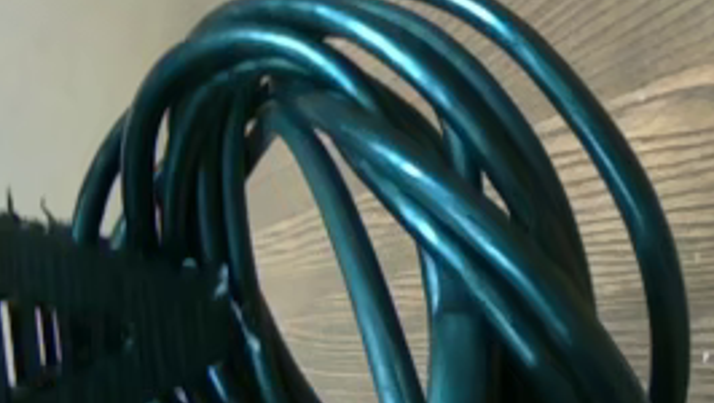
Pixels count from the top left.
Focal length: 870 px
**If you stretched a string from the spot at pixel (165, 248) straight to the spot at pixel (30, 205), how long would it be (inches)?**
28.9 in

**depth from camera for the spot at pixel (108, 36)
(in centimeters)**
90.2 cm

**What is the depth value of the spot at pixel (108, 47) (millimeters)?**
901 mm

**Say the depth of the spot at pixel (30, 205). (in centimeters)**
83.5 cm

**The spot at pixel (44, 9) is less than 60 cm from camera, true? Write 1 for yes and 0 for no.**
0

